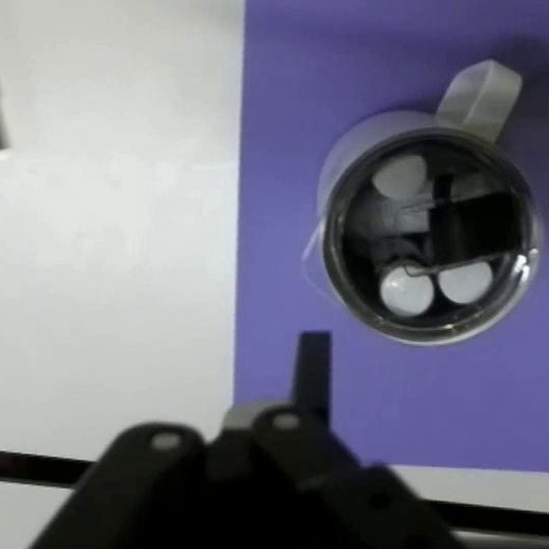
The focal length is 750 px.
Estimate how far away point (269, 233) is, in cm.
38.5
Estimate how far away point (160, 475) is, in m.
0.106
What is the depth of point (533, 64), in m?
0.365
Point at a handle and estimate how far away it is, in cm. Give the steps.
Position in the image: (485, 95)
Edge pixels: (464, 130), (498, 63)
Span in the image = √((498 − 464)² + (130 − 63)²) = 75 px
Actual span ≈ 2.8 cm
Depth = focal length × actual span / span in the image = 750 × 2.8 / 75 = 28.0 cm
